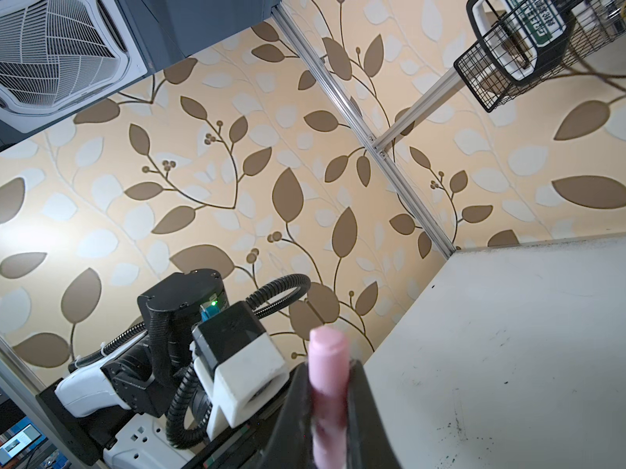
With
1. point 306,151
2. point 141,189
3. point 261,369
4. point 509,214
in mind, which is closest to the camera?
point 261,369

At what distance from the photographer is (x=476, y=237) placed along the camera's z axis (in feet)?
2.53

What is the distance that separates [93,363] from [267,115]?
0.69 meters

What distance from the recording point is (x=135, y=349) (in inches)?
10.61

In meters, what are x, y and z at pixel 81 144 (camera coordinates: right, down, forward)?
(-0.570, -0.210, 0.680)

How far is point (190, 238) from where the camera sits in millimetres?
719

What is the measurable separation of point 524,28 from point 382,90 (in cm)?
45.3

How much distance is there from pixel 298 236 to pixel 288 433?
727 millimetres

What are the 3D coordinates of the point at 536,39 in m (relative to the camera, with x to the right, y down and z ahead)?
(0.270, -0.222, 0.297)

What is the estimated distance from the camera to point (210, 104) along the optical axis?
0.77 metres

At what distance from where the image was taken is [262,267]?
0.75 m

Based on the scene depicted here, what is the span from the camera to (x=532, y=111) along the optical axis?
47.1 cm

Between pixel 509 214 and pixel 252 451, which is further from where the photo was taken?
pixel 509 214

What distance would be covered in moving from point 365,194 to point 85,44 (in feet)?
6.82

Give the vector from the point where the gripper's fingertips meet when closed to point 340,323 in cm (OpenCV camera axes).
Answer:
(8.3, 20.0, 69.7)

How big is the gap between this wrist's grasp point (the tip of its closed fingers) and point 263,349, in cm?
5.4

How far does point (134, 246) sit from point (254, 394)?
0.70 m

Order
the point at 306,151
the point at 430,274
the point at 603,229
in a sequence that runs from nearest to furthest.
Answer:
the point at 603,229
the point at 306,151
the point at 430,274

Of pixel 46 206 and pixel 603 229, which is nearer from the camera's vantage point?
pixel 603 229

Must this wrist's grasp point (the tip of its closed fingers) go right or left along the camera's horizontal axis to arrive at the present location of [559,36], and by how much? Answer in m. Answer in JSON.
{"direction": "right", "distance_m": 0.278}

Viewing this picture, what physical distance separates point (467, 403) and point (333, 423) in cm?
46.6

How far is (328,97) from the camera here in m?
0.87

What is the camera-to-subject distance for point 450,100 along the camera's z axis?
0.58 metres

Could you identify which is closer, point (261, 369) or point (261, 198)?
point (261, 369)

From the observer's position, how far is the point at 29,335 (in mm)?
621

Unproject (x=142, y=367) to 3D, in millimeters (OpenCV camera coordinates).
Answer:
(-158, 116, 258)

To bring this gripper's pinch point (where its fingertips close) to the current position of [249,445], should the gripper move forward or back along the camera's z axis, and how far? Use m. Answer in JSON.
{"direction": "back", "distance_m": 0.031}
